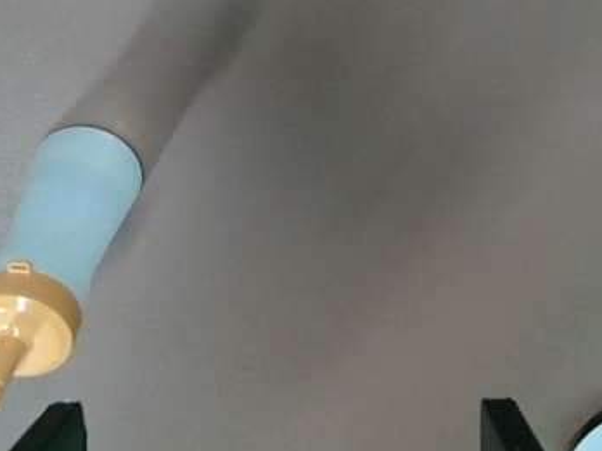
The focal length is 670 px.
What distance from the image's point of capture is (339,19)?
1.323 feet

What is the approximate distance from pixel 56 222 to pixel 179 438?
1.023 ft

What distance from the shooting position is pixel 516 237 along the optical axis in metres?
0.507

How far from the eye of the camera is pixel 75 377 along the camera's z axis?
57.0 centimetres

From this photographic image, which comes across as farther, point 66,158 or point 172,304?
point 172,304

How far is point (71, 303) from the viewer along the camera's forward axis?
0.338 metres

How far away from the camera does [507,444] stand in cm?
12.8

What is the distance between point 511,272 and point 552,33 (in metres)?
0.195

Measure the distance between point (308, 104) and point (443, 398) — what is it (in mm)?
313

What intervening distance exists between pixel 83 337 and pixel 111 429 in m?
0.109

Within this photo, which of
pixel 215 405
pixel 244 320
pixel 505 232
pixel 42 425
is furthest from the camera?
pixel 215 405

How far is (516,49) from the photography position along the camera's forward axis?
41.9 centimetres

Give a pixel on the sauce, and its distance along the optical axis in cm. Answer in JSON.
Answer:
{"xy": [57, 249], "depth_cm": 35.6}

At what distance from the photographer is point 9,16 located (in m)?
0.395

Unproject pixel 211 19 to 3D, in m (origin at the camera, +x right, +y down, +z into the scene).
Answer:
(-0.054, -0.126, 0.400)

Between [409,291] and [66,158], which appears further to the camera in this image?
[409,291]

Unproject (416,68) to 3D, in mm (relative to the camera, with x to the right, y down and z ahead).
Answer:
(74, -102, 424)

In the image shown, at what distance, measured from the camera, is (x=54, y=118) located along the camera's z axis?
435 mm
